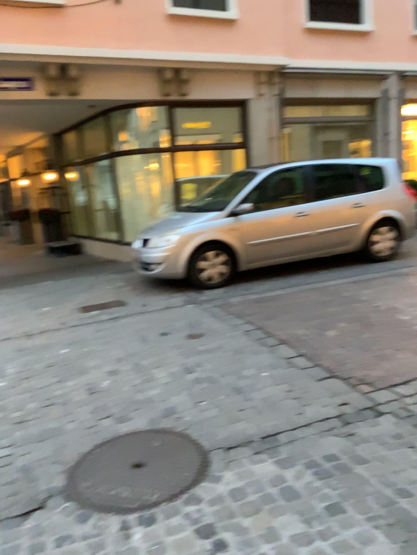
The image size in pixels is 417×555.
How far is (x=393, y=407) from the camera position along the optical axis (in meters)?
2.74

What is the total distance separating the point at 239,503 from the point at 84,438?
1.07 m

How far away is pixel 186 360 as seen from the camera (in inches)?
144

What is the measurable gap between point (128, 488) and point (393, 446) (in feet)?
4.36

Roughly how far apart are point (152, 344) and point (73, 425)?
4.33 feet

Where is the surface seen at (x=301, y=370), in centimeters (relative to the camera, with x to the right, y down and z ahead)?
(68, 72, 335)

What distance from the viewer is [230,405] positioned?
291 centimetres

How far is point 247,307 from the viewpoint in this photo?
4.91m

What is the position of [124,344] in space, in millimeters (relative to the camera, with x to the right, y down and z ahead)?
(-743, 652, 4125)

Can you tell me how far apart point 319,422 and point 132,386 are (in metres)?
1.32

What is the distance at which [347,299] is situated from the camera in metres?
4.84

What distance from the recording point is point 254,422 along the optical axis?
2.70 meters

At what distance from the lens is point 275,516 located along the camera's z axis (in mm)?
1919

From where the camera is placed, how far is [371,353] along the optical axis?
3.51 meters

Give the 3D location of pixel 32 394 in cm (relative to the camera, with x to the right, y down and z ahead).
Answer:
(-122, 86, 325)

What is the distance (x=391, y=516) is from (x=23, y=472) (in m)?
1.76

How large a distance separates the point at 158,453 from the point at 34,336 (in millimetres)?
2555

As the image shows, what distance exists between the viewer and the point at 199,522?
6.30ft
